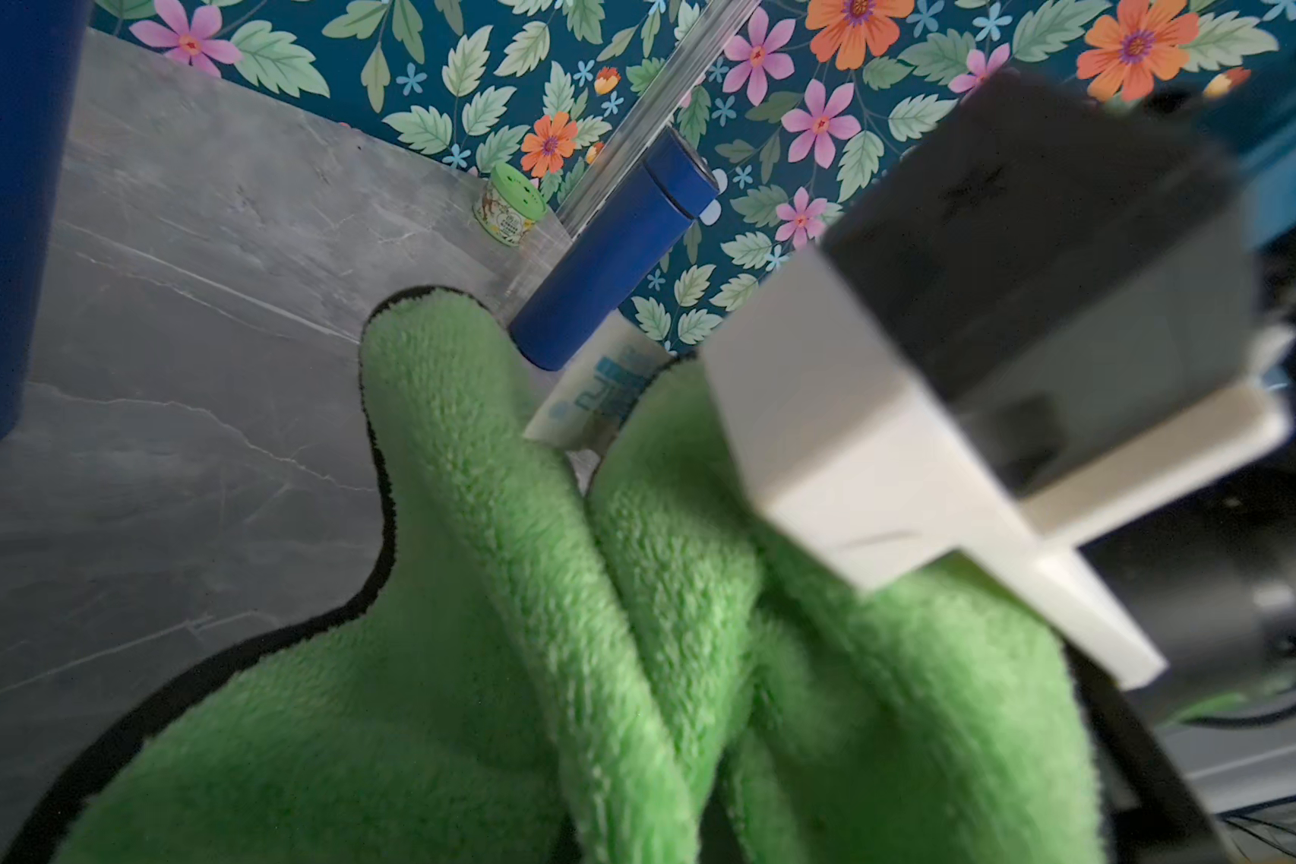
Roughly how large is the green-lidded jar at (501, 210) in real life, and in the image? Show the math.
Actual span ≈ 6.9 cm
Opposite edges: (485, 229), (528, 181)
Span in pixels = √((528 - 485)² + (229 - 181)²) = 64 px
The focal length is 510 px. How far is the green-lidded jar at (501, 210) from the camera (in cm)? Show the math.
Distance = focal length · actual span / span in pixels = 510 · 6.9 / 64 = 55.0 cm
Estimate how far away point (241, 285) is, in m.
0.31
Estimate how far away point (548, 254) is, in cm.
65.1
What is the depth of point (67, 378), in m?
0.22
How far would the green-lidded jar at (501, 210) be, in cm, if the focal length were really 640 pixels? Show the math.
Distance = focal length · actual span / span in pixels = 640 · 6.9 / 64 = 69.0 cm
